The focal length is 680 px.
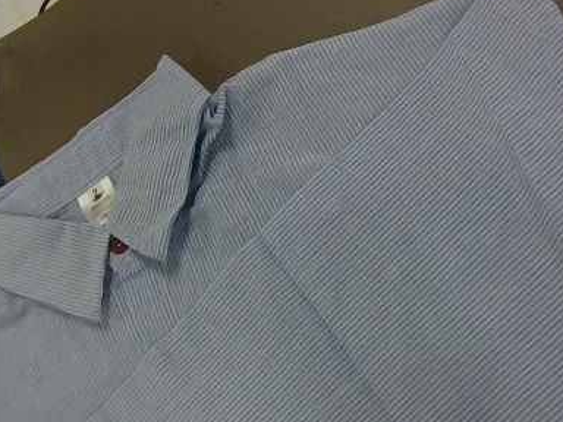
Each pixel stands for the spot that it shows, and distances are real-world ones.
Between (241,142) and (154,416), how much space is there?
0.160 m

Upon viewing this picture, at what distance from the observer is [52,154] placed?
44.0 centimetres

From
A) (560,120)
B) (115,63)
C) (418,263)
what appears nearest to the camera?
(560,120)

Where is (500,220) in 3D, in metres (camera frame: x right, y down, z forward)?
(0.106, 0.005, 0.322)

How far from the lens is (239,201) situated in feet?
1.257

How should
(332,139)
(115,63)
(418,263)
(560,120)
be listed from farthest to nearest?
(115,63) → (332,139) → (418,263) → (560,120)

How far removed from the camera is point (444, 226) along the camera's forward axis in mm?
333

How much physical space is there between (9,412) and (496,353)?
29.1 centimetres

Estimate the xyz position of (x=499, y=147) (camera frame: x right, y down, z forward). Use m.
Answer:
(0.107, -0.031, 0.328)

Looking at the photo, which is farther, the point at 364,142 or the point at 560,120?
the point at 364,142

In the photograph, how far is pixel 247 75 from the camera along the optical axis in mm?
387

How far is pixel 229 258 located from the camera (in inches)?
15.00

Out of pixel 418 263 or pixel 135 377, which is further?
pixel 135 377

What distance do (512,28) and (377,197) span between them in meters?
0.107

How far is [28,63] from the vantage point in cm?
45.8

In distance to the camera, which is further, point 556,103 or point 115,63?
point 115,63

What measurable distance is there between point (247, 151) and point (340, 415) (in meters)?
0.153

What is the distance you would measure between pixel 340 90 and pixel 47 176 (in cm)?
19.7

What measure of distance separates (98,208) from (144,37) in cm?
11.0

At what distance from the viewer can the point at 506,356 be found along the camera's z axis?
31.1cm

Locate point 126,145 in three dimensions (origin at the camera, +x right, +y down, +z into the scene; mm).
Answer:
(-94, -40, 419)

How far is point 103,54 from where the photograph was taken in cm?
43.8

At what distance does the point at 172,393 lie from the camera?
377 millimetres
